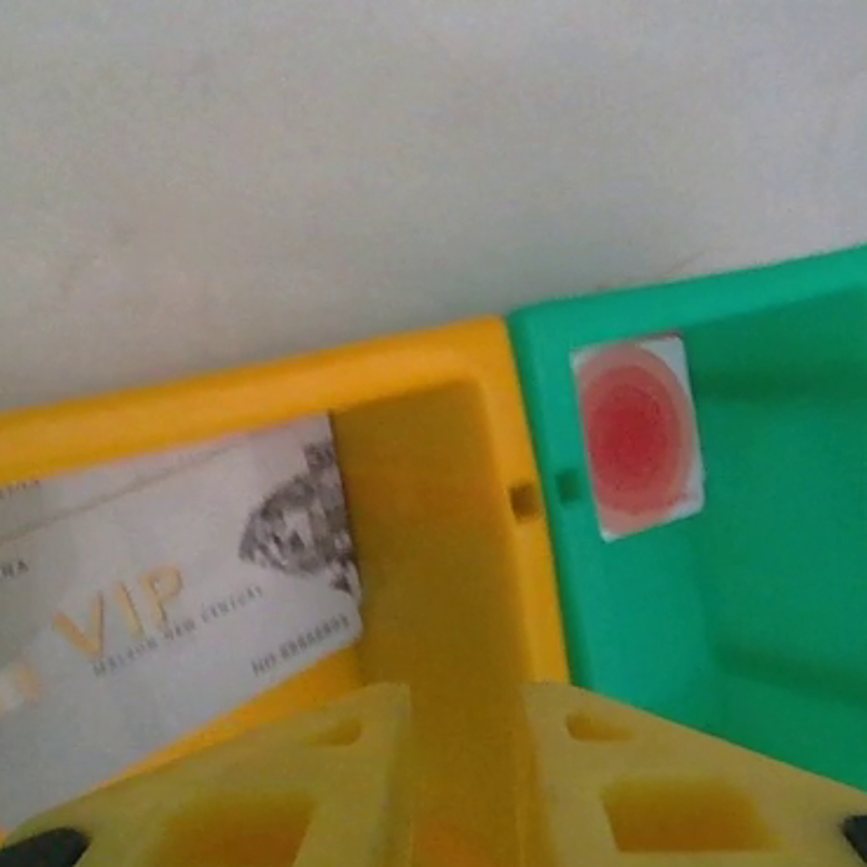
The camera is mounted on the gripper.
Scanning the photo from top to bottom, which of the loose red-dot card at [636, 434] or the grey VIP card at [132, 633] would you reach last?
Answer:
the grey VIP card
Splitting the photo down the middle, which half would be wrong to throw away if the loose red-dot card at [636, 434] is needed, left or right?
Answer:
right
If the grey VIP card at [132, 633] were shoved sideways into the loose red-dot card at [636, 434], which side of the grey VIP card at [132, 633] would take the hit, right or left, as the camera sees it?
Answer:
right
